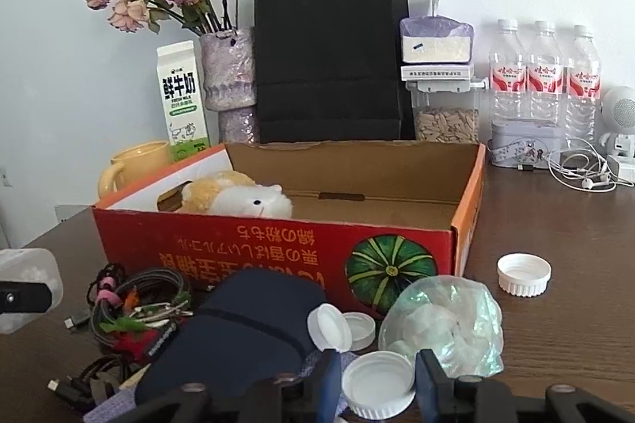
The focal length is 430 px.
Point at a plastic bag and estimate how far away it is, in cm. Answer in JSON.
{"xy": [452, 317], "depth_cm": 20.0}
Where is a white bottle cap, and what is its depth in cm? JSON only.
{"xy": [330, 332], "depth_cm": 23.7}
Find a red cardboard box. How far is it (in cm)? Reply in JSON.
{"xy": [413, 190], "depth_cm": 47.6}
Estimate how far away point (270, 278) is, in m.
0.268
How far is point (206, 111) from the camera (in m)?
0.744
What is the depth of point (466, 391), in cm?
9.7
